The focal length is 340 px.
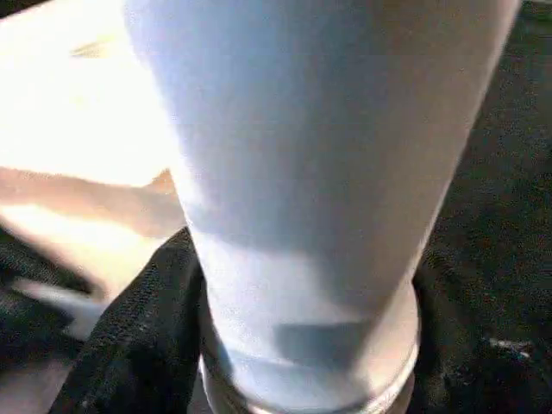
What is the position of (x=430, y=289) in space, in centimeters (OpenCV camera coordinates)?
(3.4, 1.8, 7.5)

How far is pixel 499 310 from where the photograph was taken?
66 mm

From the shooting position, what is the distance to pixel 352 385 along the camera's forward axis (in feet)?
0.235

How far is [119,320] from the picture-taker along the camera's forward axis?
2.61 inches

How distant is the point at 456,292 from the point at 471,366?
0.015m

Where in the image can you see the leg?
(303,172)

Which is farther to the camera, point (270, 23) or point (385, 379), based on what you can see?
point (385, 379)

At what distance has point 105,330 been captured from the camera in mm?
64

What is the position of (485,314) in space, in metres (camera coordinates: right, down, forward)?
(0.041, 0.021, 0.066)

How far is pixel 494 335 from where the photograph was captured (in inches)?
2.48

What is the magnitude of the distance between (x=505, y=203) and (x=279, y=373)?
0.474ft

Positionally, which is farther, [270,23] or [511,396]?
[511,396]

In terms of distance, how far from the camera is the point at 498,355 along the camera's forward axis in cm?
6.1

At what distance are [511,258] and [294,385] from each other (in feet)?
0.383

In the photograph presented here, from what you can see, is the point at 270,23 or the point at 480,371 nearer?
the point at 270,23

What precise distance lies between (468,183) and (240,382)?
152mm

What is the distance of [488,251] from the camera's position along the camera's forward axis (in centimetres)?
14.3

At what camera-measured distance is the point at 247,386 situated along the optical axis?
7.5 cm
